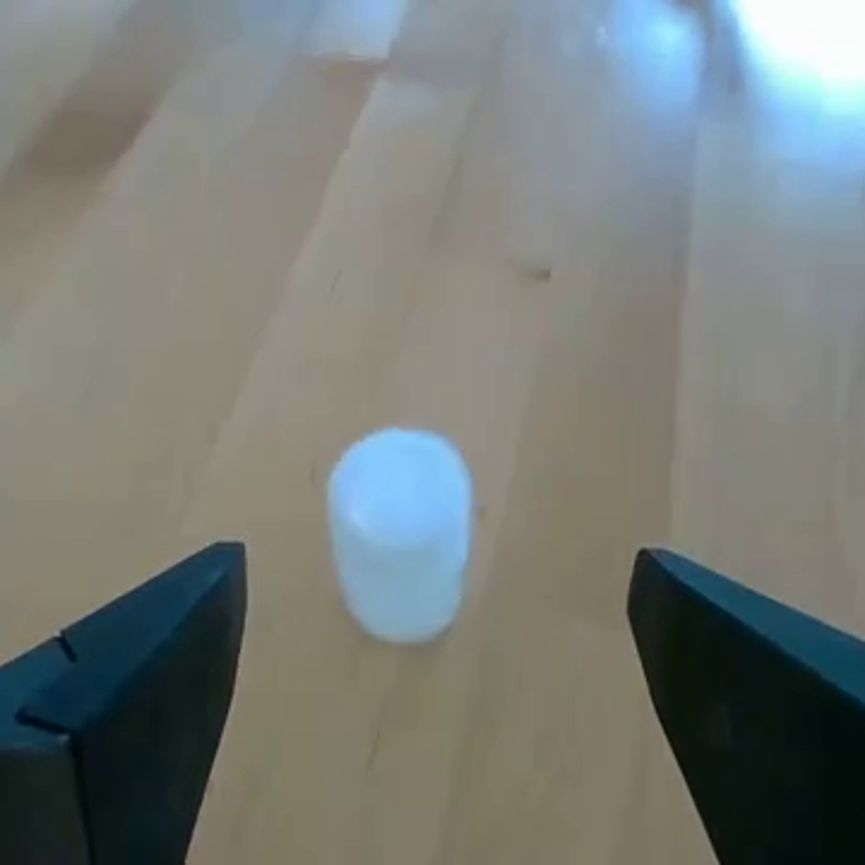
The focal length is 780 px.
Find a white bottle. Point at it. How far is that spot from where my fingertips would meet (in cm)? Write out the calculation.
Where the fingertips would meet: at (439, 575), depth ~ 11.0 cm
White bottle: at (400, 481), depth ~ 17.2 cm
Ahead = object depth - fingertip depth = 17.2 - 11.0 = 6.2 cm
Right of the fingertips ~ -0.3 cm
Down from the fingertips ~ -1.0 cm
Distance = sqrt(ahead**2 + right**2 + down**2) = sqrt(6.2**2 + (-0.3)**2 + (-1.0)**2) = 6.3 cm
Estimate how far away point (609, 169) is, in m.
0.317
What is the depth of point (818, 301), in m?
0.274
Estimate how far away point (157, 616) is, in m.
0.077
